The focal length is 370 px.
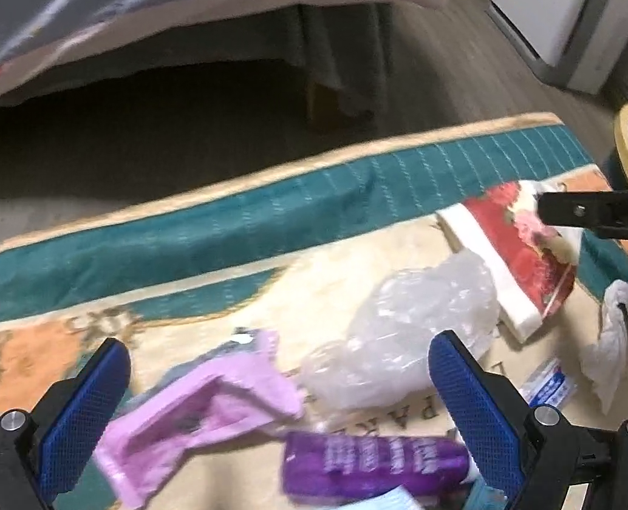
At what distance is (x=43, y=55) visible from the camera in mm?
315

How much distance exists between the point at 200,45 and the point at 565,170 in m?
0.424

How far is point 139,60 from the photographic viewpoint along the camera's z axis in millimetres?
405

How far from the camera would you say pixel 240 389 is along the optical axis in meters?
0.157

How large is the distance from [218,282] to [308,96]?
402 millimetres

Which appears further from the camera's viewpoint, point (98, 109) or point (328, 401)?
point (98, 109)

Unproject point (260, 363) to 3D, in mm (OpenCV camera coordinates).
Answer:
(-24, 51, 169)

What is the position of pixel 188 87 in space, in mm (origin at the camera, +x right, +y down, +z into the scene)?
(-230, -311, 619)

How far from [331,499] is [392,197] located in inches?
7.17

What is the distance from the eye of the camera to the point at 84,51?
12.83 inches

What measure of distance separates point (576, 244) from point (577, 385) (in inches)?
3.55

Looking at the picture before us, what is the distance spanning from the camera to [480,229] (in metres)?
0.215

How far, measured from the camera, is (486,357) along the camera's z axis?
19.8 centimetres

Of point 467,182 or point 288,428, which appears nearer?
point 288,428

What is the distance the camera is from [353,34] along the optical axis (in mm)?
394

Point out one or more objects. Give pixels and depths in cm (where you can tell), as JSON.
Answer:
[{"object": "pink wrapper", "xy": [190, 418], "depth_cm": 16.1}, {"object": "purple wrapper", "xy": [372, 463], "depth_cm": 14.6}, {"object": "crumpled clear plastic bag", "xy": [409, 333]}]

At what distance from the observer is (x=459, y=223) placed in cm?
22.1

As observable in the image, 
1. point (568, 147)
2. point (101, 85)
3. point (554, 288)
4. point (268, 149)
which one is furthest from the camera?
point (101, 85)
